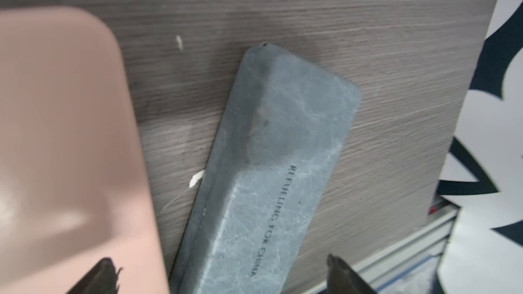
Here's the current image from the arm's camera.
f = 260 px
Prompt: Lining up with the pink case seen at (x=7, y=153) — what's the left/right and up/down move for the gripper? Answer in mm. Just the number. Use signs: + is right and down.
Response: [-64, -47]

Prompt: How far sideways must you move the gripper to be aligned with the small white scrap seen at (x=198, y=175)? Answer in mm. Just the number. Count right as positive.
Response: -19

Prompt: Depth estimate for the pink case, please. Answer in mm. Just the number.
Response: 74

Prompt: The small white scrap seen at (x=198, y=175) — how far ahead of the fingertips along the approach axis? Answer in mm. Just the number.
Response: 55

